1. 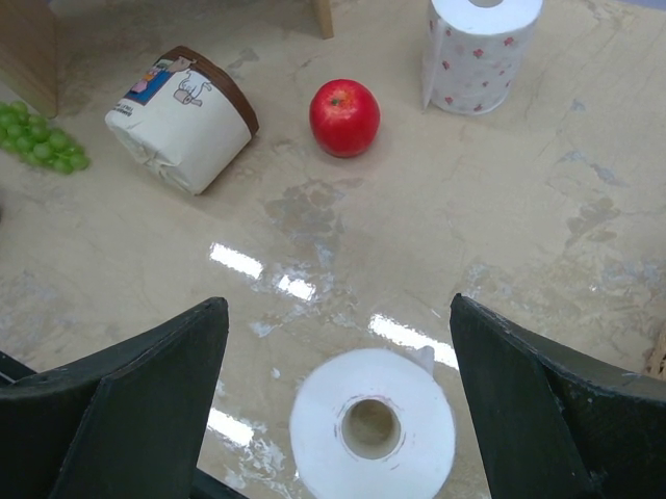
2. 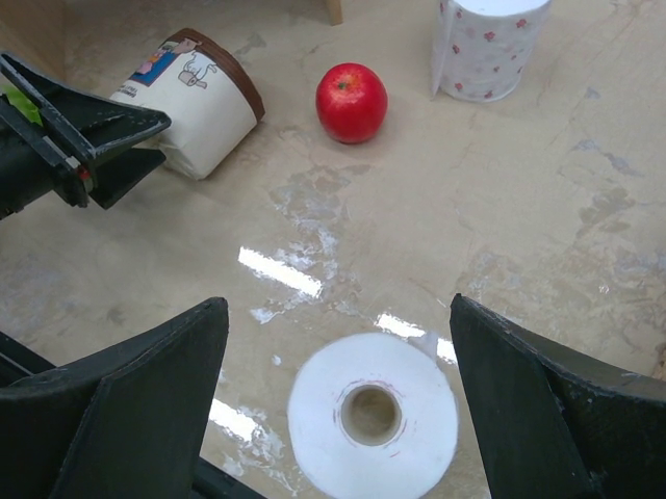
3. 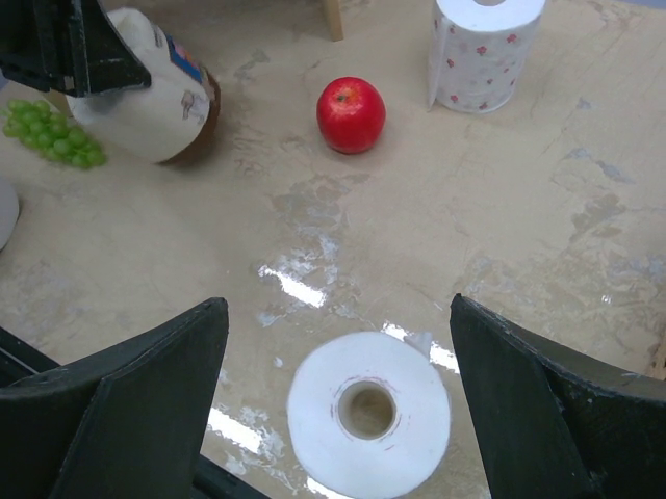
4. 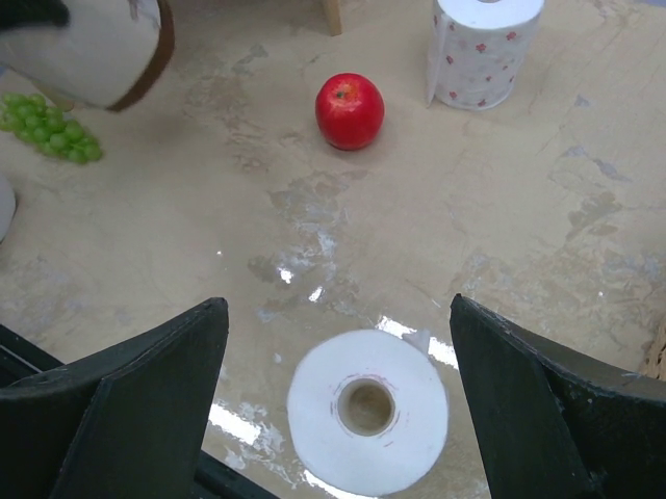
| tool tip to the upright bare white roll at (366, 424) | 16.5 cm. |
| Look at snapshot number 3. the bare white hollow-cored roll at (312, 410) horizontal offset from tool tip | Left: 1.8 cm. |
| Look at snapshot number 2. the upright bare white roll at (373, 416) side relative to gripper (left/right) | Right. |
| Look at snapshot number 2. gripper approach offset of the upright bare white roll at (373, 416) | 1.0 cm. |
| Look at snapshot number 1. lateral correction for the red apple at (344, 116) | Right: 0.5 cm. |
